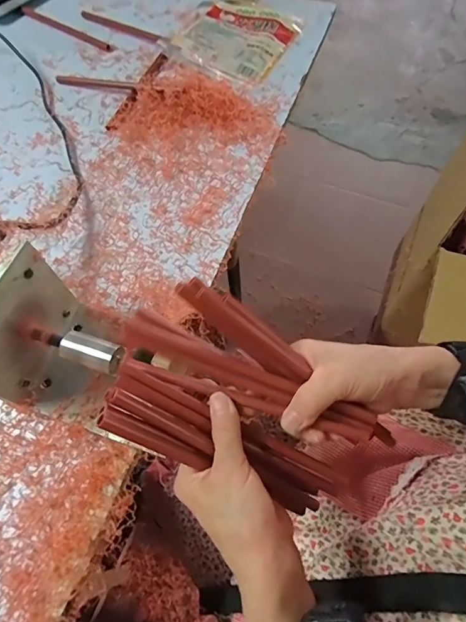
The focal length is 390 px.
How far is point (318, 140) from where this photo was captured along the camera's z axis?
1591mm

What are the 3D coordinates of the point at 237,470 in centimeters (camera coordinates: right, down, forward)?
(0.3, 10.7, 25.9)

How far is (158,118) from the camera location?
0.52m

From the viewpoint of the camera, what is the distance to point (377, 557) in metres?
0.33

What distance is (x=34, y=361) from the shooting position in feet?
1.16

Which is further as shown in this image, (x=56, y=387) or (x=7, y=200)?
(x=7, y=200)

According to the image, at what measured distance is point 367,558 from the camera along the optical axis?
13.52 inches

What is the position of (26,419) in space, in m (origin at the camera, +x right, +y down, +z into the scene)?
(-0.194, 0.102, 0.367)

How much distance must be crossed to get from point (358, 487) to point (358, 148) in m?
1.47

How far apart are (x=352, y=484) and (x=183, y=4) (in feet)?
2.59

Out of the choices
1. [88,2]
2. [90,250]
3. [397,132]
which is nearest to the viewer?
[90,250]

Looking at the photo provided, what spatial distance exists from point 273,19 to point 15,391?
65.0cm

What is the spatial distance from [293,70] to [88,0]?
0.39 m

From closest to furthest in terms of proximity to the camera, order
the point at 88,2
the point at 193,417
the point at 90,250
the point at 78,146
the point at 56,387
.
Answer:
the point at 193,417, the point at 56,387, the point at 90,250, the point at 78,146, the point at 88,2

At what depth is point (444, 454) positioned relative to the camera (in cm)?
38.7

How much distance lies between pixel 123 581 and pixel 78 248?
2.841 ft

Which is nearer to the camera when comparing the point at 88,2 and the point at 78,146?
the point at 78,146

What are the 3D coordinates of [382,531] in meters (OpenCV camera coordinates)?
(0.133, 0.196, 0.341)

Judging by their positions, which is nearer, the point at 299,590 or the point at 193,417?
the point at 299,590

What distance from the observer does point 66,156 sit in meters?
0.51

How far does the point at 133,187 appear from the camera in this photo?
489 millimetres

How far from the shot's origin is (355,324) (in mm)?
1229

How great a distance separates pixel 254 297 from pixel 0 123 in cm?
88.8
